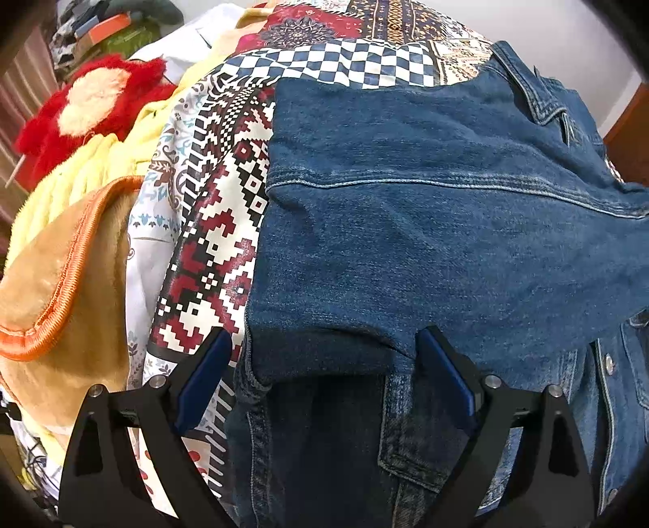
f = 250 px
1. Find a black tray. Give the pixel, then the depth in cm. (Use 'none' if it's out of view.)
none
2. between the surface at (297, 406) and the surface at (392, 80) which is further from camera
The surface at (392, 80).
3. Find the blue denim jacket. Give the pixel, then the depth in cm. (Use 'none' if it's out of view.)
(426, 228), 11.2 centimeters
4. Give the pixel coordinates of the patterned bedspread. (Use 'none' if it's out of view.)
(219, 228)
